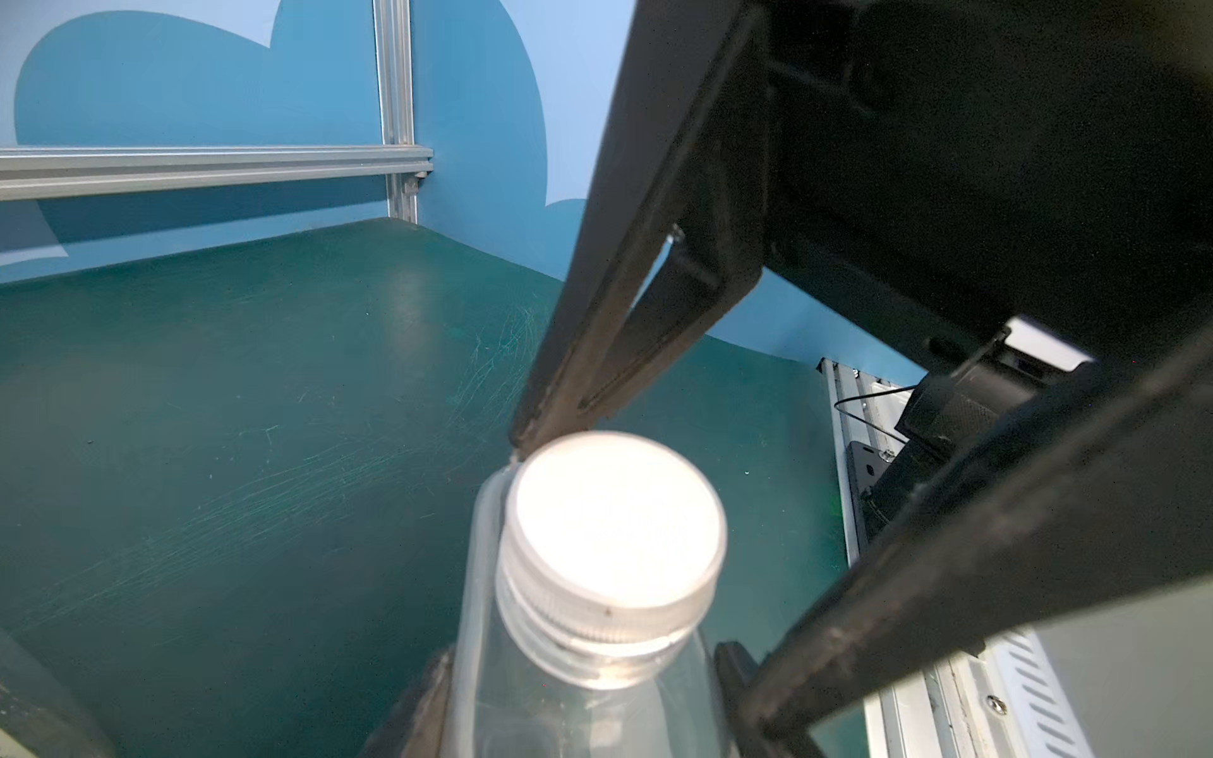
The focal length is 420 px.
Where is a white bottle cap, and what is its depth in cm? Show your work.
Pixel: (613, 535)
Endpoints: (501, 545), (717, 575)
Apparent size = sqrt((717 - 501)^2 + (575 - 545)^2) = 218 px
Physical size: about 3.6 cm
Depth = focal length * physical size / apparent size = 420 * 3.6 / 218 = 6.9 cm
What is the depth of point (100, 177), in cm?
36.2
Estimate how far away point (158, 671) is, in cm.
17.3
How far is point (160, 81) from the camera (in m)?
0.401
